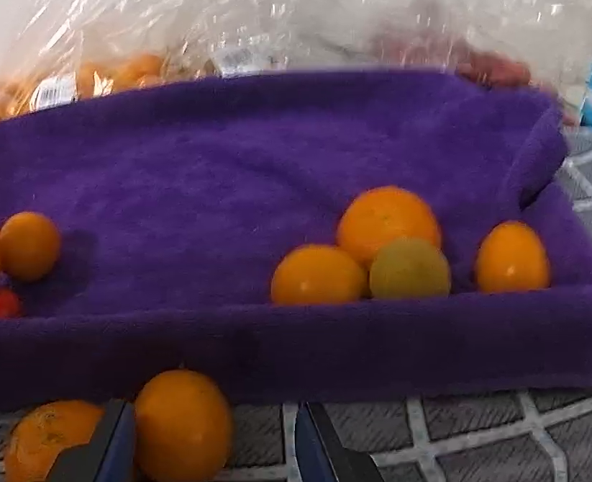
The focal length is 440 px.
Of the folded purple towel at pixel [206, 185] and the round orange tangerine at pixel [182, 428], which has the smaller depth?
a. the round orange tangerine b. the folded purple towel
a
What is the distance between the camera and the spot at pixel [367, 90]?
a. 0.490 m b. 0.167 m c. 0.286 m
c
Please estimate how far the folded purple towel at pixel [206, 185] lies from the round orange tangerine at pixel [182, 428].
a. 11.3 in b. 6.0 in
b
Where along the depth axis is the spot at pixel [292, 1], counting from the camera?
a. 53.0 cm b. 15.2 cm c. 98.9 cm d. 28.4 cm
d
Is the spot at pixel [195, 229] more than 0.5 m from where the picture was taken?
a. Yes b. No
b
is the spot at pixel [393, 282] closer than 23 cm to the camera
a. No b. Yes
b
